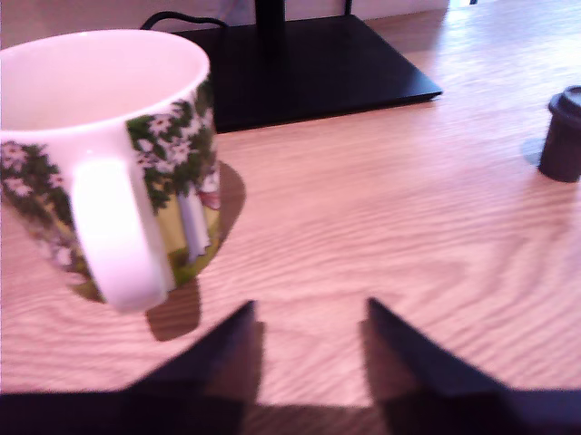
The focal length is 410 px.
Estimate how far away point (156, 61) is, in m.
0.171
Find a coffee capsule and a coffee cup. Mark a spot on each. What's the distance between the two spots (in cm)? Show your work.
Coffee capsule: at (562, 135), depth ≈ 20.4 cm
Coffee cup: at (110, 154), depth ≈ 11.5 cm
Gap across the image ≈ 18.6 cm
Depth gap = 20.4 - 11.5 = 8.9 cm
Distance = √(gap across the image² + depth gap²) = √(18.6² + 8.9²) = 20.6 cm
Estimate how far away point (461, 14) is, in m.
0.445
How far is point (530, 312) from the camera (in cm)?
15.9
